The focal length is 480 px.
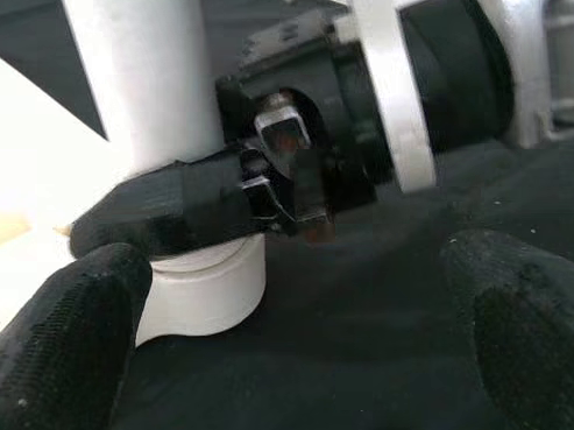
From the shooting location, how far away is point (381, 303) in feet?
0.79

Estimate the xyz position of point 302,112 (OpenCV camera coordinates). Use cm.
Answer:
(0.4, -3.1, 14.4)

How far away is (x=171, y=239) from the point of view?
149 millimetres

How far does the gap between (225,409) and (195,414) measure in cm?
1.3

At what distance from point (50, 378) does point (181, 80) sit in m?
0.10

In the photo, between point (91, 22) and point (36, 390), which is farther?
point (91, 22)

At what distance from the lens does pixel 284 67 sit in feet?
0.47

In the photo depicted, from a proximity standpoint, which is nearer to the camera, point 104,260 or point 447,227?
point 104,260

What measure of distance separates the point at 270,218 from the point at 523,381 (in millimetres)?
89

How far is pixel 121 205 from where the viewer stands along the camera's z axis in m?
0.15

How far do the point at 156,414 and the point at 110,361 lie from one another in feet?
0.46

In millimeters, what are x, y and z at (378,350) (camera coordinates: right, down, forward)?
(42, 62, 219)

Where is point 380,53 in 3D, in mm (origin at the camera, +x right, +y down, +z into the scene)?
(25, -43, 127)

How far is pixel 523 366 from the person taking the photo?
76 millimetres

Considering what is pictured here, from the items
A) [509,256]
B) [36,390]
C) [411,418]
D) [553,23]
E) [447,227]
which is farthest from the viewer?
[447,227]

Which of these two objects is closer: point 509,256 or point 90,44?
point 509,256

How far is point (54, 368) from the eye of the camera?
0.209 feet

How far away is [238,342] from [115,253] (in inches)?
5.74

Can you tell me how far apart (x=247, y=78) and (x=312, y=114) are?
0.99 inches

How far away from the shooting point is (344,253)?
0.877ft

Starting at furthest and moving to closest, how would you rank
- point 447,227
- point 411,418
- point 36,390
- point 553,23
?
1. point 447,227
2. point 411,418
3. point 553,23
4. point 36,390

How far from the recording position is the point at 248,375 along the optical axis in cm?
21.3

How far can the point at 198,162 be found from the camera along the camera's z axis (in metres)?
0.15
